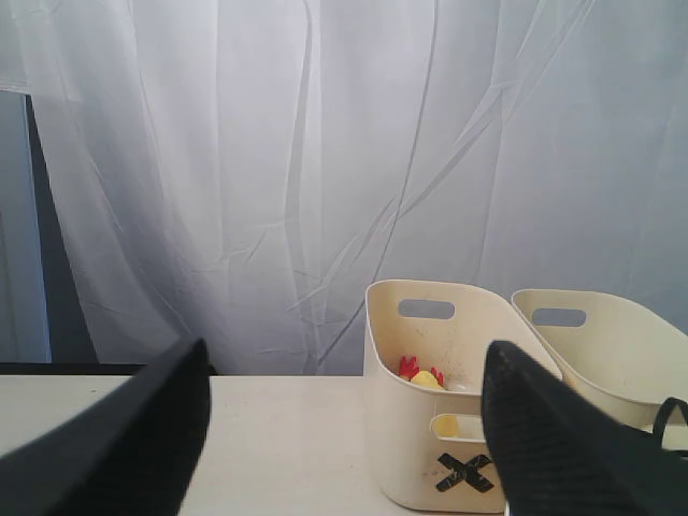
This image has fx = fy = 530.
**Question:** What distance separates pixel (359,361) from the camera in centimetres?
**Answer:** 90.3 cm

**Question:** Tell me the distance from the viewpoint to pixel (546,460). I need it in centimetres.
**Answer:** 8.7 cm

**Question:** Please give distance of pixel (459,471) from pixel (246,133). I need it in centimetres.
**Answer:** 50.5 cm

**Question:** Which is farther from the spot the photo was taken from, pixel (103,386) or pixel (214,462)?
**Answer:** pixel (103,386)

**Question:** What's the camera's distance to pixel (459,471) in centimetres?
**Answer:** 49.2 cm

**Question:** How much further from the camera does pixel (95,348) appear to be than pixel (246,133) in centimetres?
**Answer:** 25.6 cm

